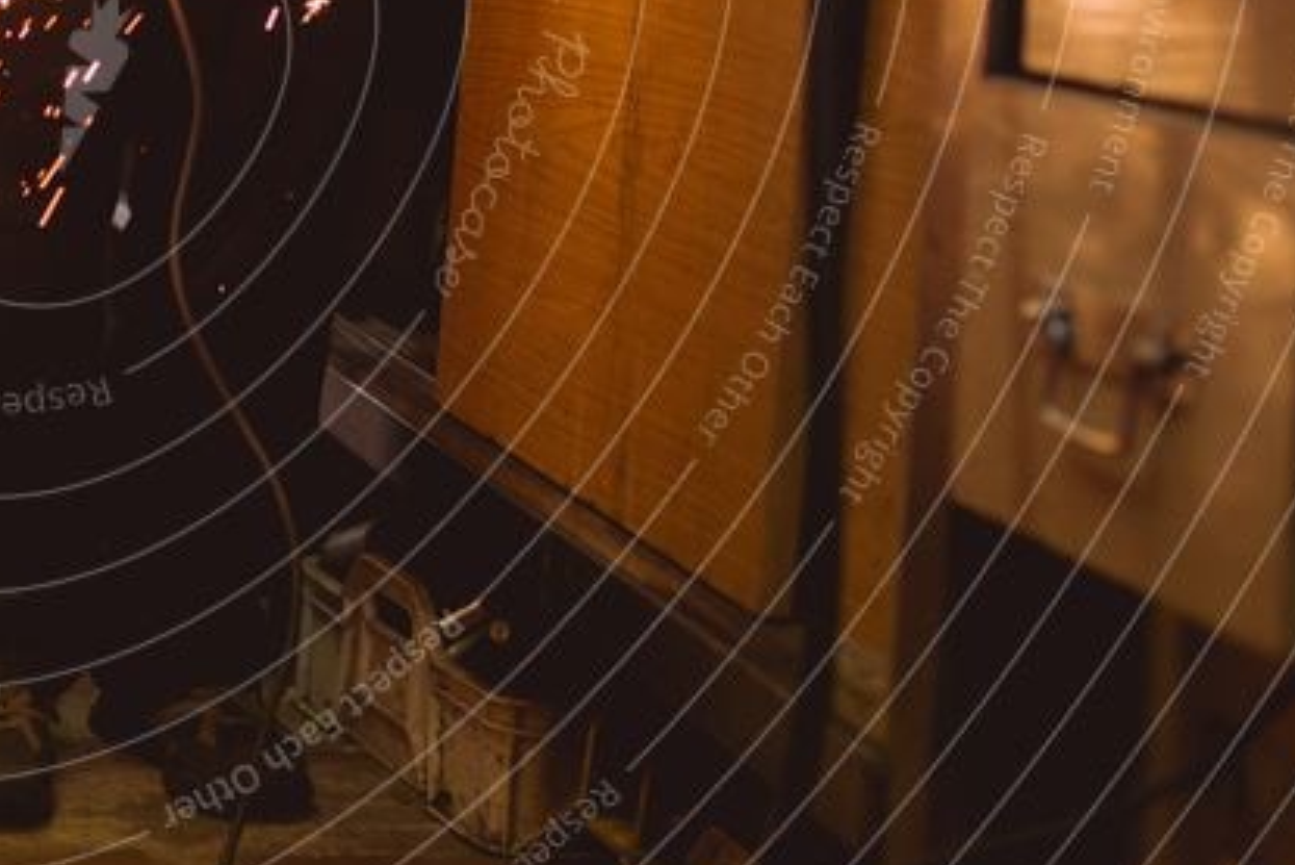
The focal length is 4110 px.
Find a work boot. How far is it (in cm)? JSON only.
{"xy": [226, 760], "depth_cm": 294.9}
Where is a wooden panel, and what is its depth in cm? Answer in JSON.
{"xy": [675, 88], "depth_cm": 262.0}
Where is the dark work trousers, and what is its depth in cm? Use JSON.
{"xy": [266, 229], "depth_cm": 300.5}
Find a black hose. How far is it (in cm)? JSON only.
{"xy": [847, 35], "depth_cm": 235.2}
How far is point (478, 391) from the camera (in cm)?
292.5
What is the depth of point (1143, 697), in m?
2.419
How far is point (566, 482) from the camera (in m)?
2.777
